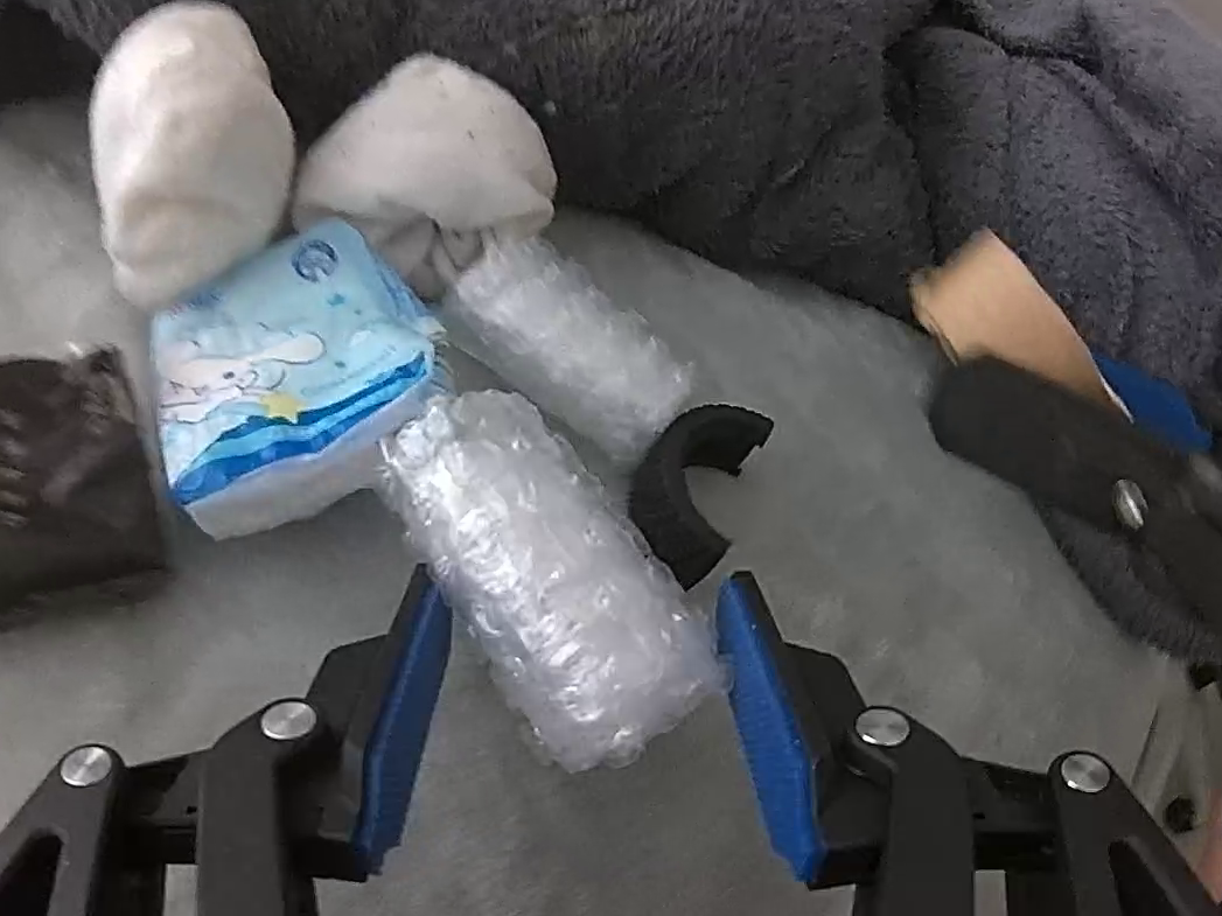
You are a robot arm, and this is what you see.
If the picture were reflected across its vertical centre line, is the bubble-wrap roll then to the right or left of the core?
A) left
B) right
B)
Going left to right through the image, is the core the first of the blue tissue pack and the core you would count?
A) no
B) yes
A)
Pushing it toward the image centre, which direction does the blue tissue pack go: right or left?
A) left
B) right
B)
